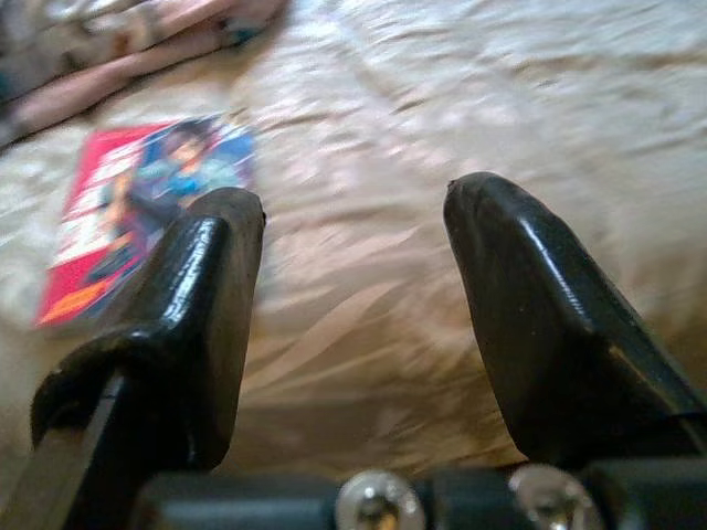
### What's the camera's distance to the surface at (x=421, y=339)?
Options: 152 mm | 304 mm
304 mm

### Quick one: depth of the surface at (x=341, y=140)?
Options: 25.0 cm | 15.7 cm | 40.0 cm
40.0 cm

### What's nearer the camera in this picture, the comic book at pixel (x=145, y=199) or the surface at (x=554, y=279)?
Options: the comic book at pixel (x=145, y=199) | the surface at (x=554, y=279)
the surface at (x=554, y=279)

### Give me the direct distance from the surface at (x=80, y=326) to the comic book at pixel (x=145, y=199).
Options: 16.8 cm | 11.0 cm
11.0 cm

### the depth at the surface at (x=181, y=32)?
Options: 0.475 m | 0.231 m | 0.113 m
0.475 m

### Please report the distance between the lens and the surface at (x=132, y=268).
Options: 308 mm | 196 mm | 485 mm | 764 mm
308 mm

